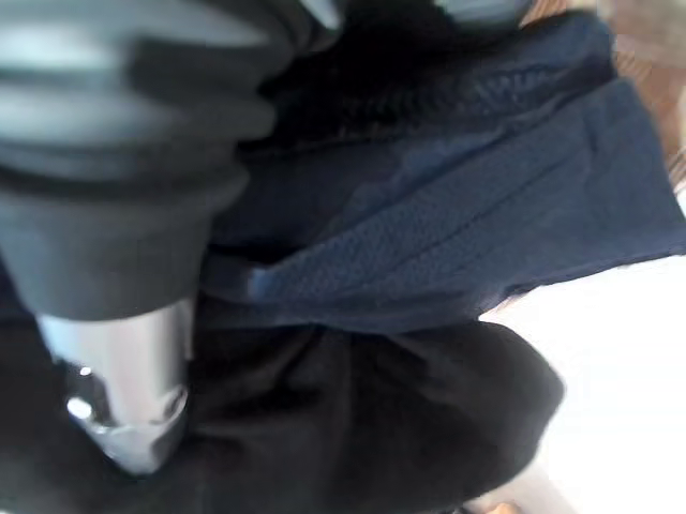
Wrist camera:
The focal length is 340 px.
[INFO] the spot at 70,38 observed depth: 3.5 inches
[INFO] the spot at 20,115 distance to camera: 3.8 inches
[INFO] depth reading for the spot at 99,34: 3.6 inches
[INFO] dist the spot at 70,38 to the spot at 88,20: 0.3 inches
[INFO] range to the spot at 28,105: 3.7 inches
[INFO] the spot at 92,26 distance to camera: 3.5 inches
